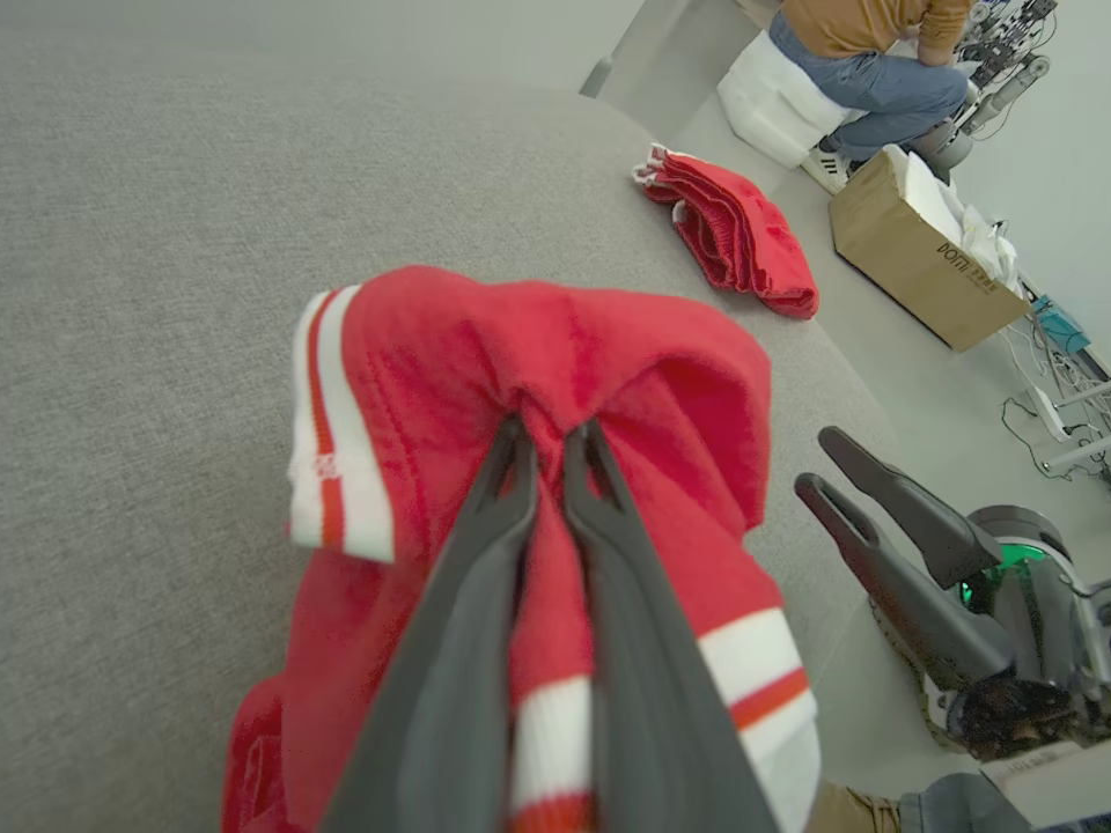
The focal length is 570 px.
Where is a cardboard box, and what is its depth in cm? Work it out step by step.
Position in the image: (894, 247)
Opposite edges: (846, 186), (987, 336)
Size in the image = sqrt((987 - 846)^2 + (336 - 186)^2) = 206 px
Real size: about 67.5 cm
Distance = focal length * real size / size in the image = 570 * 67.5 / 206 = 186.8 cm
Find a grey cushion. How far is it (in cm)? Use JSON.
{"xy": [81, 209], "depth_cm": 20.4}
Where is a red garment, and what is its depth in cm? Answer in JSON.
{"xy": [431, 351], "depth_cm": 10.0}
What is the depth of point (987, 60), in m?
2.023
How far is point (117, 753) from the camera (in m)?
0.135
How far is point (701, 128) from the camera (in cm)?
200.7
